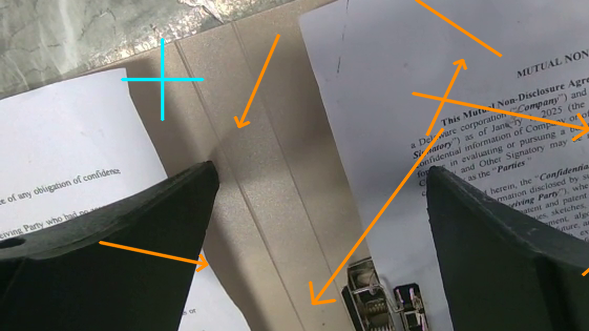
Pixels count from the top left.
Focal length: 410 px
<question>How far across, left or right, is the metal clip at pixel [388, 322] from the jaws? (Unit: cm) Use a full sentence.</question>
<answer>Measured left/right from the fingertips, the metal clip at pixel [388, 322] sits 3.0 centimetres right.</answer>
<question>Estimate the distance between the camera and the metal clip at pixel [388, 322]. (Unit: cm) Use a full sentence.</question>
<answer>In camera coordinates, the metal clip at pixel [388, 322] has a depth of 17.4 centimetres.</answer>
